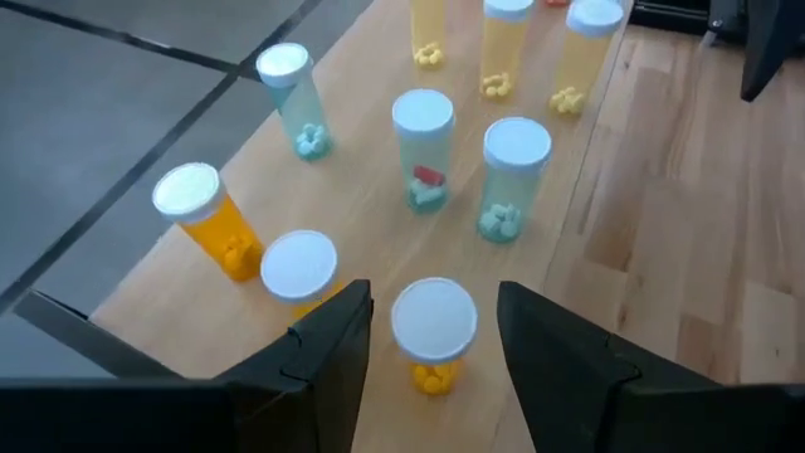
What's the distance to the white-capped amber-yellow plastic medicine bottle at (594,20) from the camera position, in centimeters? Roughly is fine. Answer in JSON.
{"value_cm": 20}
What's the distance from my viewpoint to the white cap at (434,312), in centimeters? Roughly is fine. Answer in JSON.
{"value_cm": 13}
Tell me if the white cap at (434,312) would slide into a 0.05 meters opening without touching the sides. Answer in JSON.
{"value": true}
